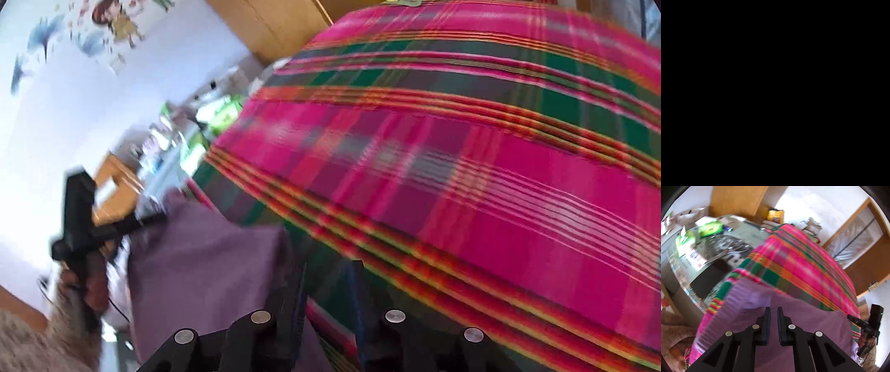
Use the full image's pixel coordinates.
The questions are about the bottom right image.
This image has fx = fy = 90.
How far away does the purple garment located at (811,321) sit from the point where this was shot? 15.2 cm.
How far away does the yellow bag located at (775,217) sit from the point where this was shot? 91.5 cm.
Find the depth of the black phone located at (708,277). 22.8 cm.
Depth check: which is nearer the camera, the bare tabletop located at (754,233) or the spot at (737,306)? The spot at (737,306).
